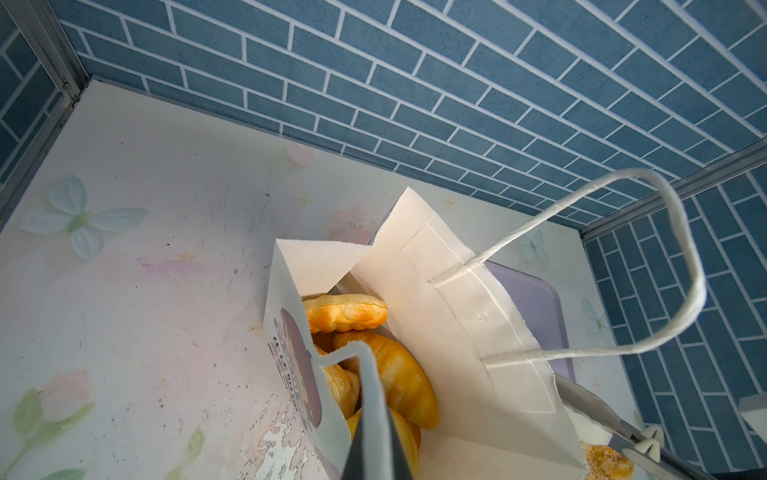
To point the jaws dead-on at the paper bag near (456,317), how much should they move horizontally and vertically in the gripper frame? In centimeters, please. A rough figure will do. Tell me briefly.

Go 6 centimetres right and 4 centimetres down.

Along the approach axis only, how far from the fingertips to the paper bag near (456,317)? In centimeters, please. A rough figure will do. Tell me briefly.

Looks like 10 centimetres.

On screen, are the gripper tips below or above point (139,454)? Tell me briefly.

In the 2D image, the gripper tips are above point (139,454).

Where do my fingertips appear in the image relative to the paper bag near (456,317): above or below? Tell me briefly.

The fingertips appear below the paper bag near (456,317) in the image.

